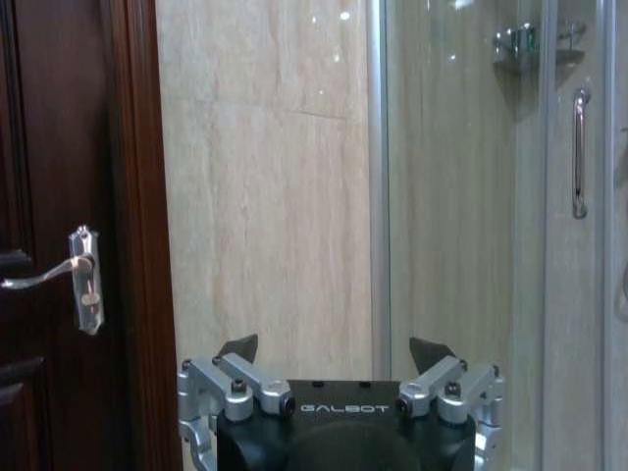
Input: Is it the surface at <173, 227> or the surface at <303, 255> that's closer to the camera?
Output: The surface at <173, 227>
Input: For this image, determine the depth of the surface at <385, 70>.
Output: 81.5 cm
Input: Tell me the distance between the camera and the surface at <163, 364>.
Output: 56.5 cm
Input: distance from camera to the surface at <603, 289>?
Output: 52.8 cm
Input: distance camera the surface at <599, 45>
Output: 52.2 cm
